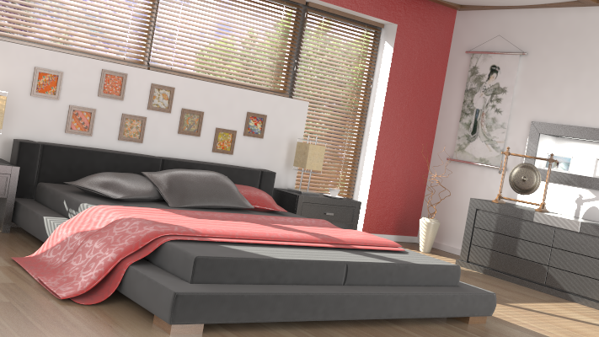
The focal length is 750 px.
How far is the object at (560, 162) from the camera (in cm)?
665.0
